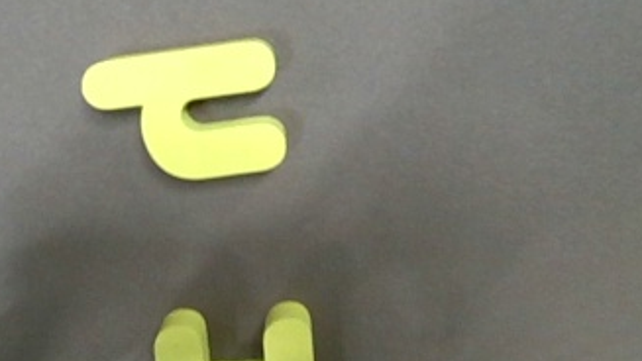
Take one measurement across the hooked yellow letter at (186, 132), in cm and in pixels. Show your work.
Actual size: about 2.4 cm
Endpoints: (175, 49), (193, 181)
Size in pixels = sqrt((193 - 175)^2 + (181 - 49)^2) = 133 px
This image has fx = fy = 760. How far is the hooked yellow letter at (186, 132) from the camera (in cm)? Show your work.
Distance from the camera = focal length * actual size / size in pixels = 760 * 2.4 / 133 = 13.7 cm
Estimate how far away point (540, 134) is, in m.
0.141
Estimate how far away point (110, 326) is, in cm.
15.0
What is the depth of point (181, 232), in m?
0.146
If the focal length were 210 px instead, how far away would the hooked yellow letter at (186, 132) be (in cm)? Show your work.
Distance from the camera = focal length * actual size / size in pixels = 210 * 2.4 / 133 = 3.8 cm
